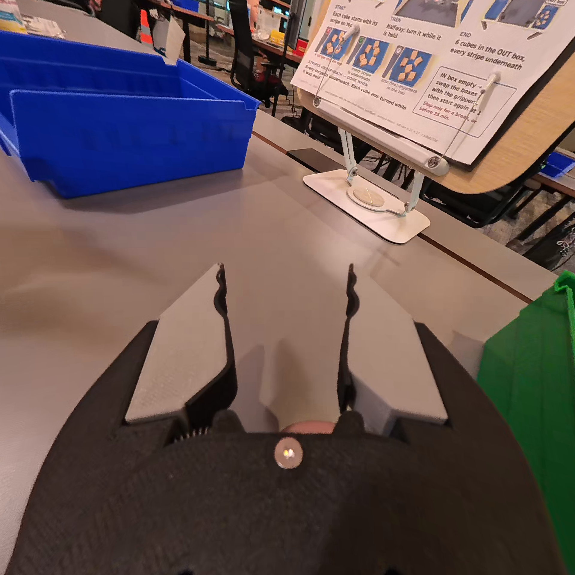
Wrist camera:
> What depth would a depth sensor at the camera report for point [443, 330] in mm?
278mm, roughly.
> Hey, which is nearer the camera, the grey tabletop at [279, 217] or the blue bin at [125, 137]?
The blue bin is in front.
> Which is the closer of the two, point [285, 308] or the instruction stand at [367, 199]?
Going with point [285, 308].
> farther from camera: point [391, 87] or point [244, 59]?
It would be point [244, 59].
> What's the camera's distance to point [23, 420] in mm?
140mm.
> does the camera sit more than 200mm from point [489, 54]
Yes
